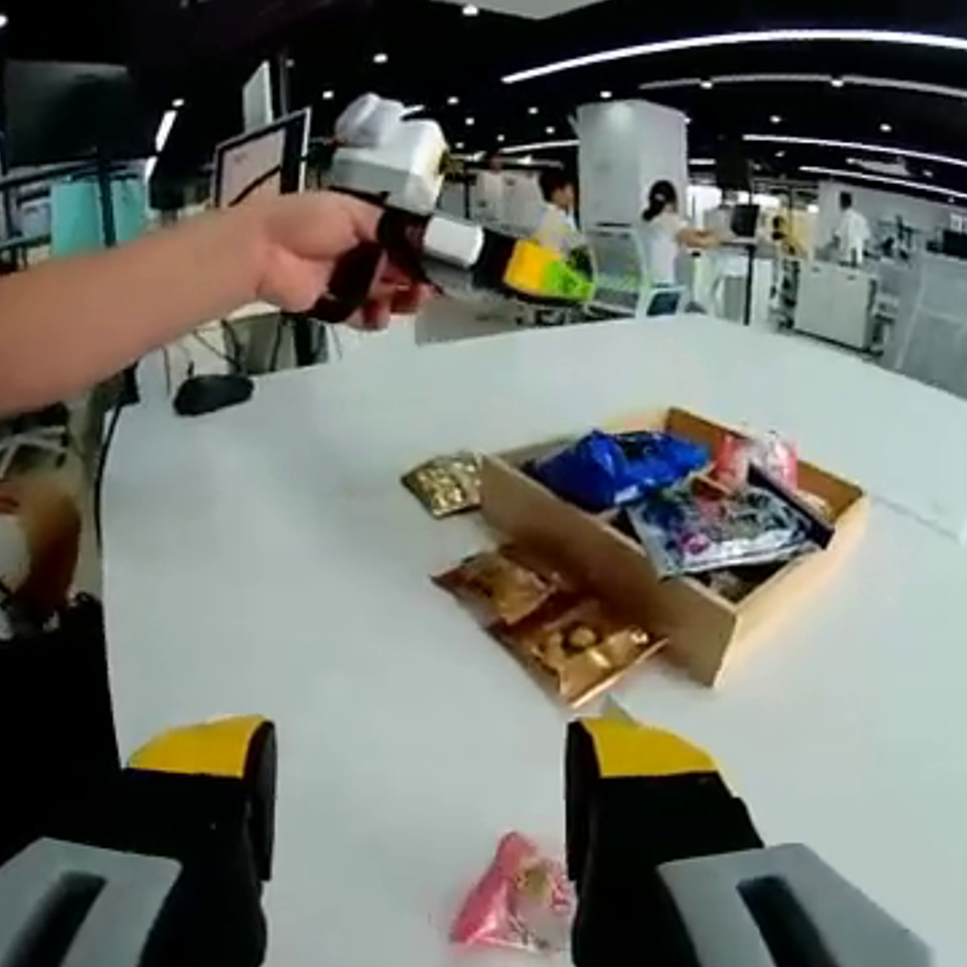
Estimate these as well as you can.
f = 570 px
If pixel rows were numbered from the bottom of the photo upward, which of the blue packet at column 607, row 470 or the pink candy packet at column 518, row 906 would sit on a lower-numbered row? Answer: The pink candy packet
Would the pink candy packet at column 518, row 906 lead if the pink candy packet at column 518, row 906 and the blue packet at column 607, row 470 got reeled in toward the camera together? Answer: Yes
